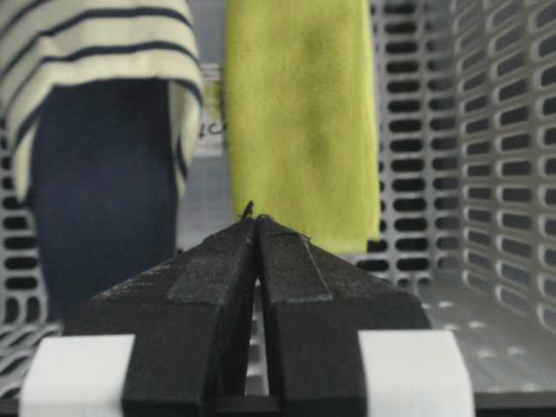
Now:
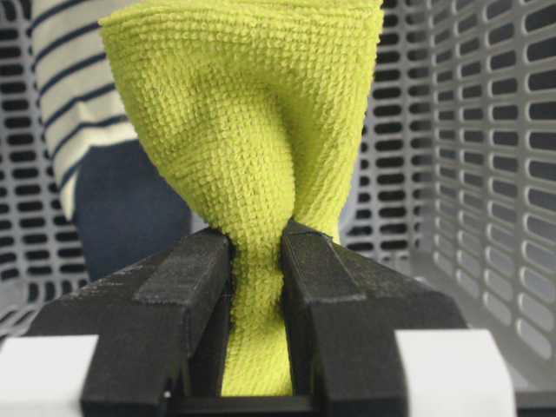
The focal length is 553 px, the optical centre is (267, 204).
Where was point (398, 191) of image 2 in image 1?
[417, 199]
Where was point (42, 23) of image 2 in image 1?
out of view
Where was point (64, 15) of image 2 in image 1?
out of view
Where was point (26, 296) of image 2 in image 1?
out of view
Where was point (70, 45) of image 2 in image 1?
out of view
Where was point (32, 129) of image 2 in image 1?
out of view
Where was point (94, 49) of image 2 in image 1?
out of view
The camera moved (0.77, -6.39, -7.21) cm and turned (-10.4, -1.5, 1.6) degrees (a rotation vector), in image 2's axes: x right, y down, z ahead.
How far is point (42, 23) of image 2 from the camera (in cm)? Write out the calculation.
In image 1: out of view, so can't triangulate
Depth by eye ≈ 29.1 cm
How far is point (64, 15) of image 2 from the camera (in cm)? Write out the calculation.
In image 1: out of view, so can't triangulate
Depth by eye ≈ 28.3 cm
